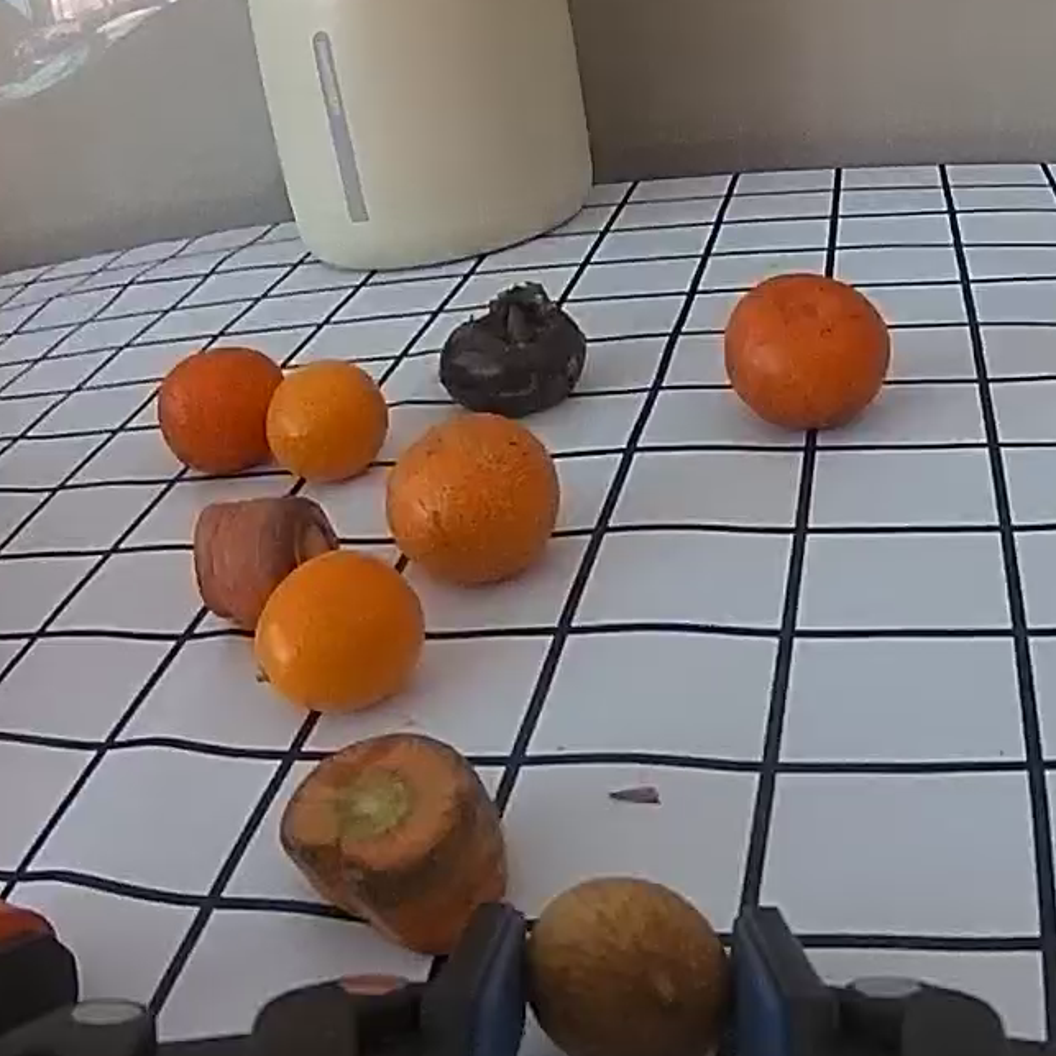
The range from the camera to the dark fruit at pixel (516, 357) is 34.4 cm.
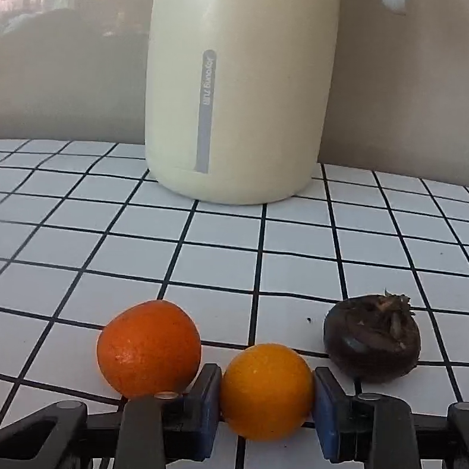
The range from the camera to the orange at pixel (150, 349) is 14.9 cm.
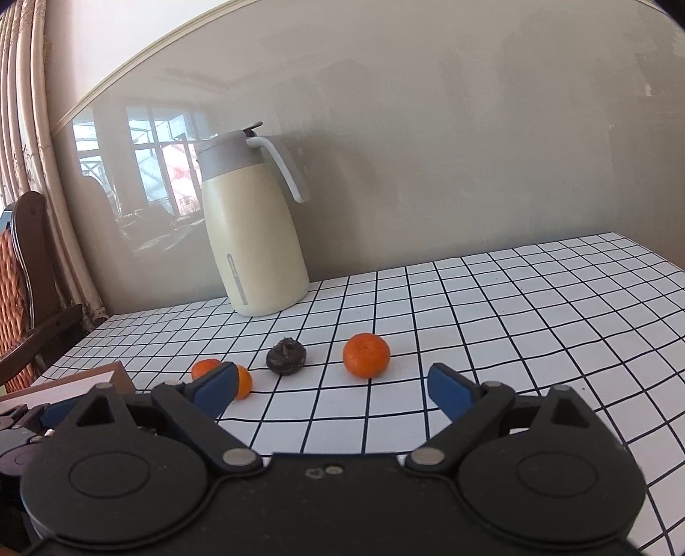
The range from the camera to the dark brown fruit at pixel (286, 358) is 31.8 cm.
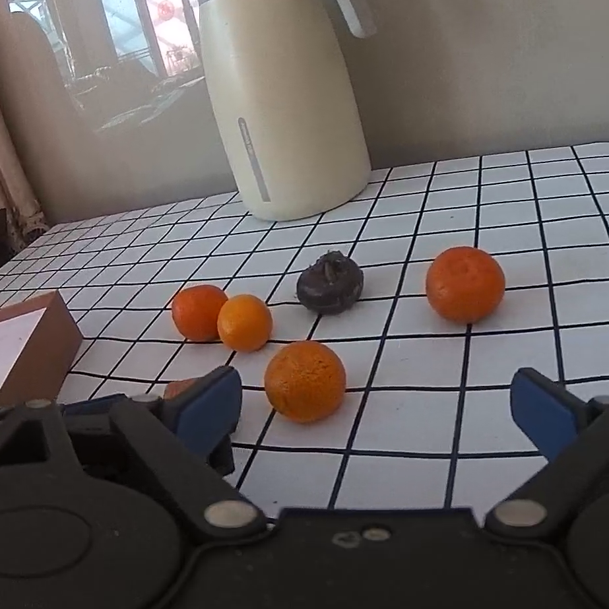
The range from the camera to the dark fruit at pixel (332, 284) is 30.1 cm.
